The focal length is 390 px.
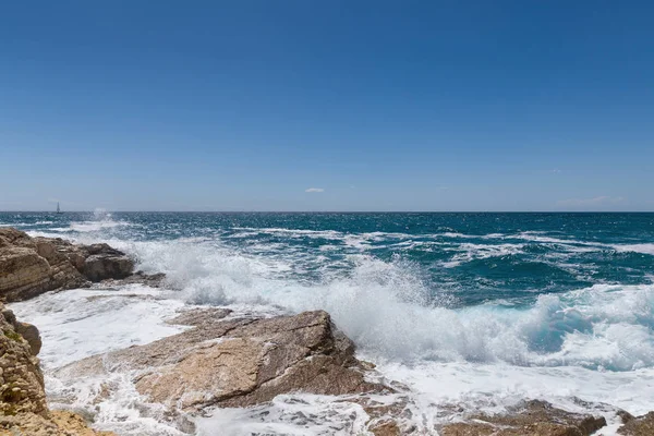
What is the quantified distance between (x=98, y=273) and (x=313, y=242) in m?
20.1

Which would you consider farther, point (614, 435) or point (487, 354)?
point (487, 354)

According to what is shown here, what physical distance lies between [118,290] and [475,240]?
29517 mm

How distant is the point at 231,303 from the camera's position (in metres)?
11.9

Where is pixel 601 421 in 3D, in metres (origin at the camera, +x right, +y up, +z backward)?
(3.80, -2.82, -5.39)

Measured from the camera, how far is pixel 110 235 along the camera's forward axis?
38.4 metres

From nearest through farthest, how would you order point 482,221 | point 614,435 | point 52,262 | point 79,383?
point 614,435 < point 79,383 < point 52,262 < point 482,221

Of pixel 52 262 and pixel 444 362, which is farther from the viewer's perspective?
pixel 52 262

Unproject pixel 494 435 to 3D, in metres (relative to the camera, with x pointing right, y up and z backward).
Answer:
(2.09, -2.72, -4.87)

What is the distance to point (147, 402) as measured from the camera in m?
5.75

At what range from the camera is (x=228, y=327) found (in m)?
8.60

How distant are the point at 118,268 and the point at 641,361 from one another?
17.1 m

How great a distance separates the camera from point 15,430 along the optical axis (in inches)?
119

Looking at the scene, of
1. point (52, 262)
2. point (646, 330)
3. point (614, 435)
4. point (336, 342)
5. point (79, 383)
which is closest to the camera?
point (614, 435)

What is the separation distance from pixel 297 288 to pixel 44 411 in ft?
35.1

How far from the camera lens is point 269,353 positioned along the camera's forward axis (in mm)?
6973

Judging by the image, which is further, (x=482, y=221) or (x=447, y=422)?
(x=482, y=221)

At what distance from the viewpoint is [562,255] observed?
24.2 meters

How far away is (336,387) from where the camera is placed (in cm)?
618

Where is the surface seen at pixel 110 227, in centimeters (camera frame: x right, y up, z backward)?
(-3058, -131, -5494)

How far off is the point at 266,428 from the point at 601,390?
5880 mm

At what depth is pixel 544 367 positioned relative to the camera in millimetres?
7895

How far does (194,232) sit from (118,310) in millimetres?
39191
